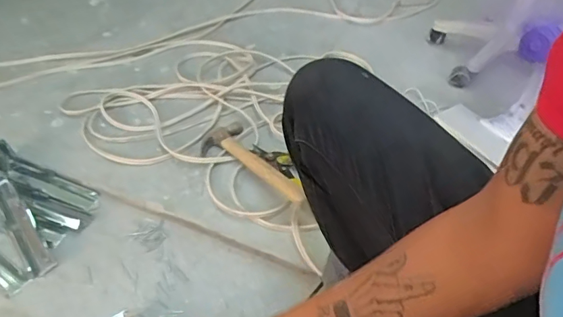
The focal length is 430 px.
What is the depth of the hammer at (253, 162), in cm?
91.6
